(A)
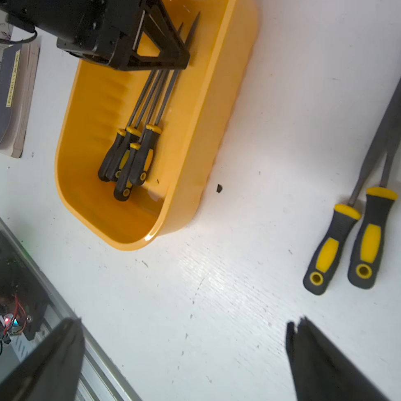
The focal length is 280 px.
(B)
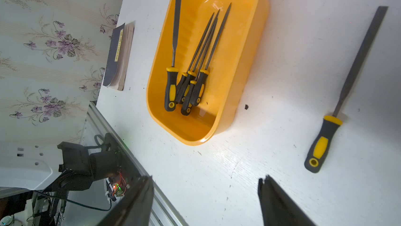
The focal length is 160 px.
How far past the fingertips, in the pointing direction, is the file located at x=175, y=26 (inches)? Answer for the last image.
7.0
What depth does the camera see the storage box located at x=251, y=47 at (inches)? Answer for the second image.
8.0
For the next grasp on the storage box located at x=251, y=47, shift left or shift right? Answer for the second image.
right
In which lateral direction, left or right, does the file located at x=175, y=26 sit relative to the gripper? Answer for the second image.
left
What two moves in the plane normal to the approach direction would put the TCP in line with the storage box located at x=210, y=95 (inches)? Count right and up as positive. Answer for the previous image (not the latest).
[+0.8, +1.9]
